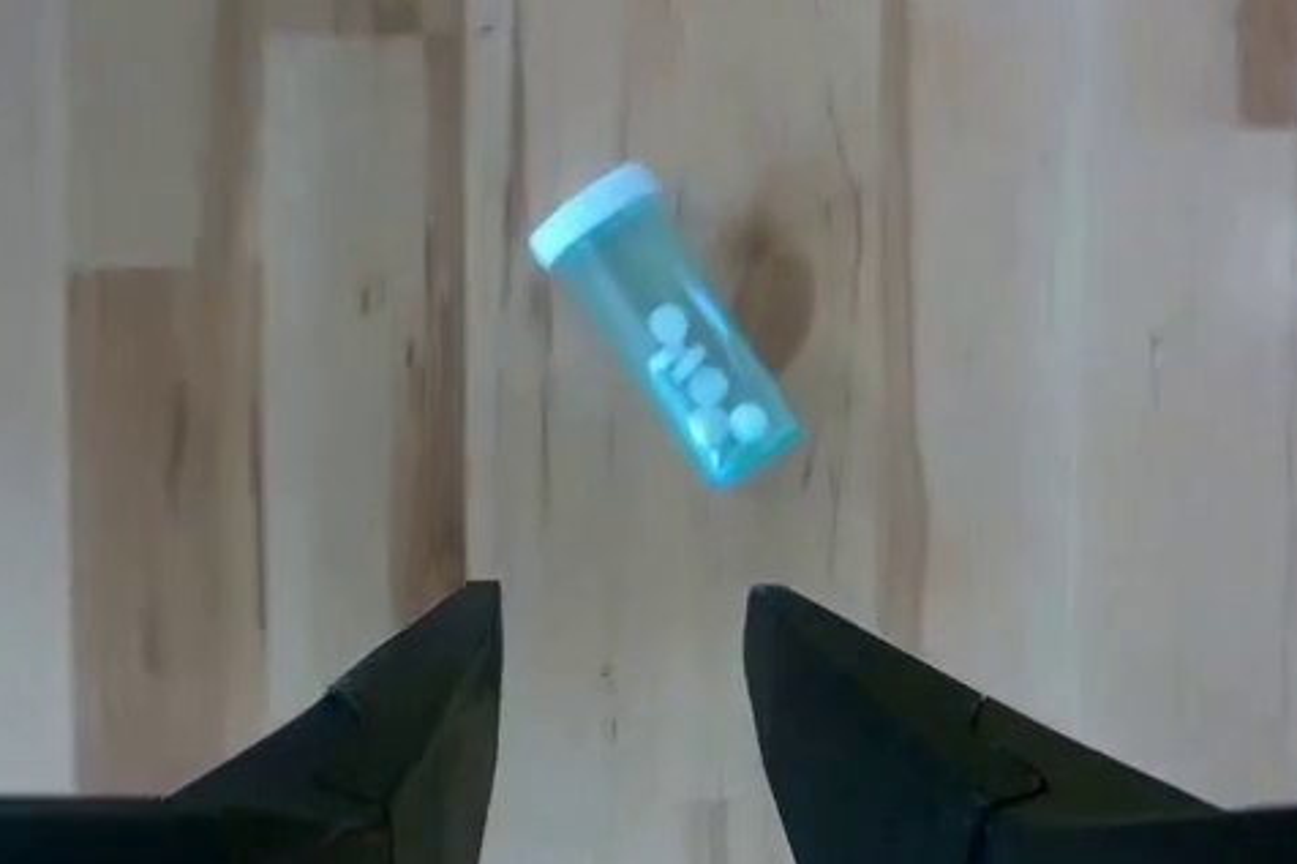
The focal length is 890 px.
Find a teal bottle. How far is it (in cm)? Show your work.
Location: (674, 363)
Opposite edges: (577, 195), (781, 457)
Size in pixels = sqrt((781 - 577)^2 + (457 - 195)^2) = 332 px
Actual size: about 6.7 cm
Distance = focal length * actual size / size in pixels = 890 * 6.7 / 332 = 18.0 cm
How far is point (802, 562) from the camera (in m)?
0.188
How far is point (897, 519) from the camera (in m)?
0.187
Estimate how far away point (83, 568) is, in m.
0.191
